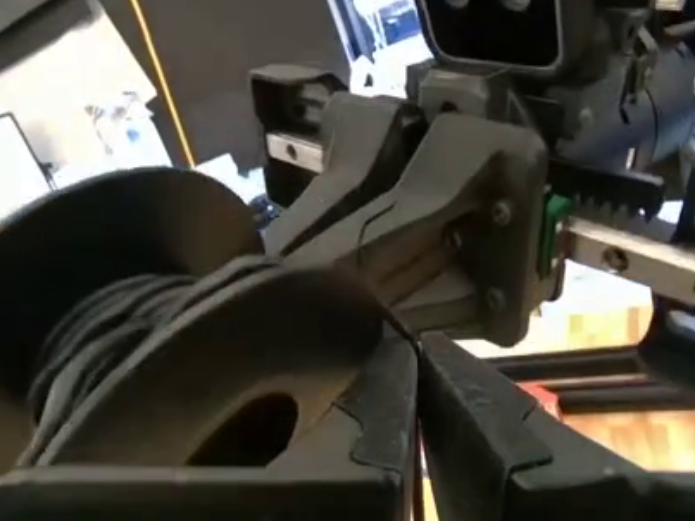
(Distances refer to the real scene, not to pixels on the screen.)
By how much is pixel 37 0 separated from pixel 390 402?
4.237 meters

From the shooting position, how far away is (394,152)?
145mm

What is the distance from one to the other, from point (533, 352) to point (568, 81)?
0.411 metres

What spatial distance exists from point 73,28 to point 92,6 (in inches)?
7.93

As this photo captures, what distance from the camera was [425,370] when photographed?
89 mm

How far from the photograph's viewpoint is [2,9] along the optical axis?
354.8cm

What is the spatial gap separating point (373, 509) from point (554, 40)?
141 mm

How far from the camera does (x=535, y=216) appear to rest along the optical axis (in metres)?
0.139

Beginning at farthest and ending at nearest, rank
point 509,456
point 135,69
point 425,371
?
point 135,69
point 425,371
point 509,456

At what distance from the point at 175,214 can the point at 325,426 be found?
0.060 metres

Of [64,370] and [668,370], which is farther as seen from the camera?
[668,370]

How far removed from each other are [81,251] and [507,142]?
0.095 meters

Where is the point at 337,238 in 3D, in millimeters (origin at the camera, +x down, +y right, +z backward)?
(-5, -2, -131)

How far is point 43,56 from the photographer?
3608 millimetres

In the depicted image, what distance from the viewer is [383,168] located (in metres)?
0.144

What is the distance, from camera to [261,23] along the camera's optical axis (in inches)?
125.93

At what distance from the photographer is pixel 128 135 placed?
141.24 inches

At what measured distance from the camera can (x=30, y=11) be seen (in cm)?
351.7

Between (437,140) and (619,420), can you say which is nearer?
(437,140)

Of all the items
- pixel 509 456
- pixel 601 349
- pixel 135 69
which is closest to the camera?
pixel 509 456

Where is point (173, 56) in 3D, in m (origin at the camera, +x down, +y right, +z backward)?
(-1.225, -1.045, -3.368)

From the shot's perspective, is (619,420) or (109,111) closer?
(619,420)

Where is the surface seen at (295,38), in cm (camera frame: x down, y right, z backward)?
(-125.8, -29.3, -318.9)
